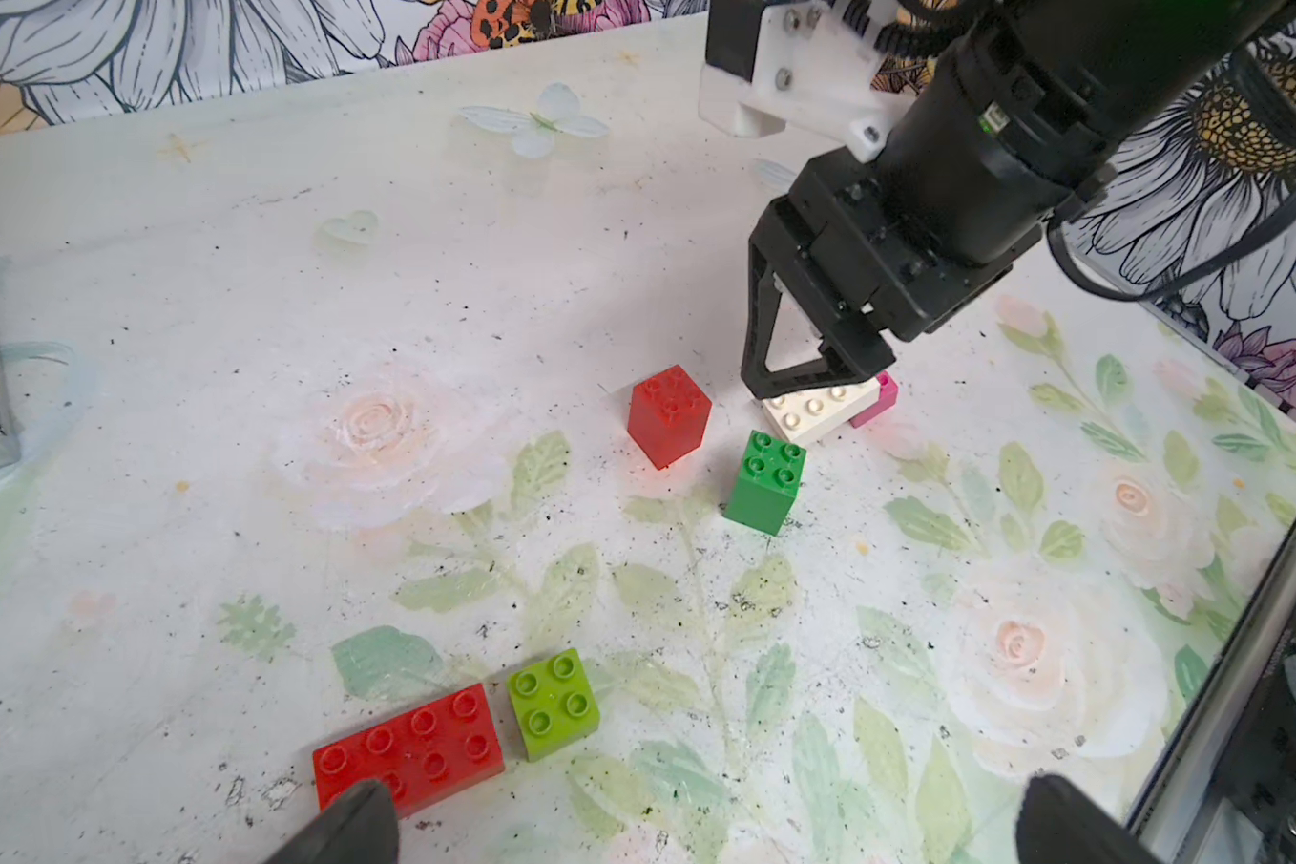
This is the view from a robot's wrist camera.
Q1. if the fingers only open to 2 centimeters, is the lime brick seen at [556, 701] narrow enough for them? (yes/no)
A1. no

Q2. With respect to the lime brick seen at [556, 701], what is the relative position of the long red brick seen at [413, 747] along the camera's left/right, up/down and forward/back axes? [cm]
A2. left: 5.0 centimeters, down: 1.0 centimeters and back: 1.8 centimeters

